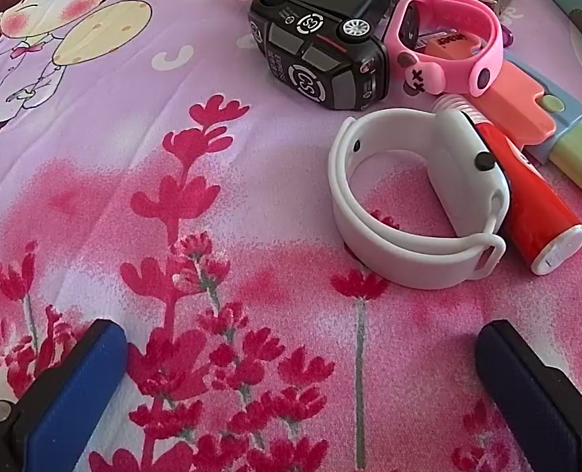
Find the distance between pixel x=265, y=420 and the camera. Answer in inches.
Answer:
3.7 in
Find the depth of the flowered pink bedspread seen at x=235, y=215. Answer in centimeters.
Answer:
12.8 cm
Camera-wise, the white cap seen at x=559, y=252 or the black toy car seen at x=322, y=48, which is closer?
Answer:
the white cap
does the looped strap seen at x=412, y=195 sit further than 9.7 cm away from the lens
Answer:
yes
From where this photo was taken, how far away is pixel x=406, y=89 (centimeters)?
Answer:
14.6 cm
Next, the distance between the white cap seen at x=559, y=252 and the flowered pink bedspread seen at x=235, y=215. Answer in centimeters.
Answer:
9.9 cm
